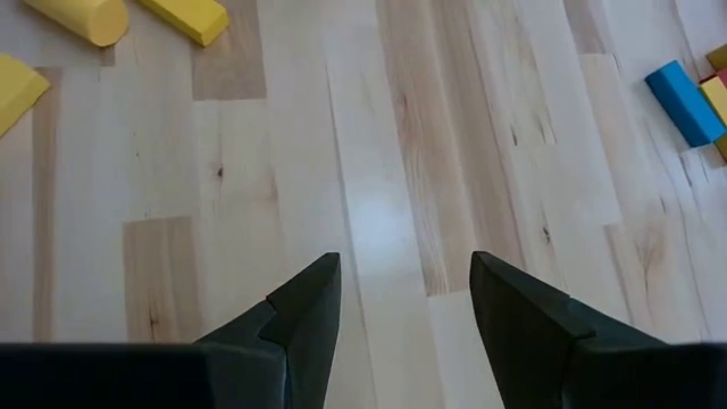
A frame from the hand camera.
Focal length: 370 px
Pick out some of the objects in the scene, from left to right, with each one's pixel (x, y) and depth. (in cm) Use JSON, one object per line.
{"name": "yellow rectangular block", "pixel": [21, 86], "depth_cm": 20.2}
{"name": "blue block", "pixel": [677, 93], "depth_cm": 31.3}

